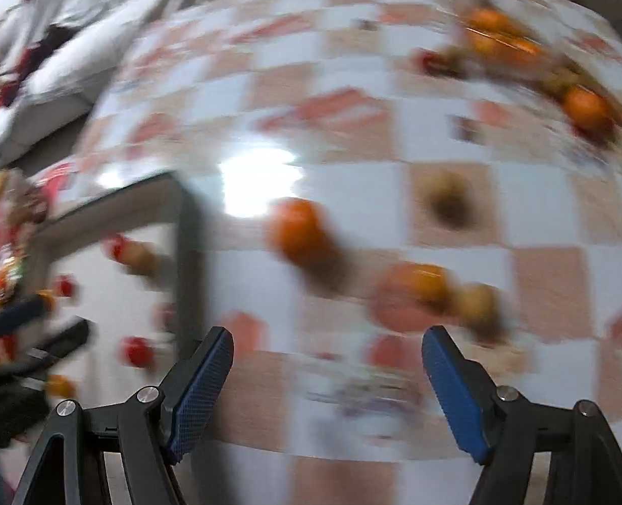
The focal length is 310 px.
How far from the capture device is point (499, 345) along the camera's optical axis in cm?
14.9

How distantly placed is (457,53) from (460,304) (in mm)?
208

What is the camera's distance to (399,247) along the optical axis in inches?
7.19

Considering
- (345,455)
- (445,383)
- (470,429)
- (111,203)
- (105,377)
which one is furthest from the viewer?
(111,203)

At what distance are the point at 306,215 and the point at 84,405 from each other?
24.3 cm

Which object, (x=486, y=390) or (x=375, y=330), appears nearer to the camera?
(x=486, y=390)

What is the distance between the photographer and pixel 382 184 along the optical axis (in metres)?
0.199

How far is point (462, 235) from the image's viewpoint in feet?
0.576

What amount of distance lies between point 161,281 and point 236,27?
332 millimetres

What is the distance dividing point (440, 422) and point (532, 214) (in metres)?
0.145

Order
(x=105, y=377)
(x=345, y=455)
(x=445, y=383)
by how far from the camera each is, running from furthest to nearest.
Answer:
(x=105, y=377)
(x=345, y=455)
(x=445, y=383)

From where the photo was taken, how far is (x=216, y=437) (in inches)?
6.56

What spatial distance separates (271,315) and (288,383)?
0.140 ft

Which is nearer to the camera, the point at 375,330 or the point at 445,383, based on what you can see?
the point at 445,383

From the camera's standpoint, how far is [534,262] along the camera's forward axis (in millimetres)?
159

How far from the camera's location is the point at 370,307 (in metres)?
0.175

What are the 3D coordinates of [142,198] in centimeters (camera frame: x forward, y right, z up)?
(22.1, -13.6, 4.3)

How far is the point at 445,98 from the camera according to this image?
0.212 meters

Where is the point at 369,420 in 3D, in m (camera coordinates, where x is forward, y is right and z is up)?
(0.153, 0.032, -0.094)

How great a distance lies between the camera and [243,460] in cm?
15.9

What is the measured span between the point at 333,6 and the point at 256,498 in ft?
1.583

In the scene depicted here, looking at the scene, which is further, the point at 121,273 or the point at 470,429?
the point at 121,273

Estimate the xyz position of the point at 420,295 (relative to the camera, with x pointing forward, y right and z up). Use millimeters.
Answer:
(161, 60, -24)
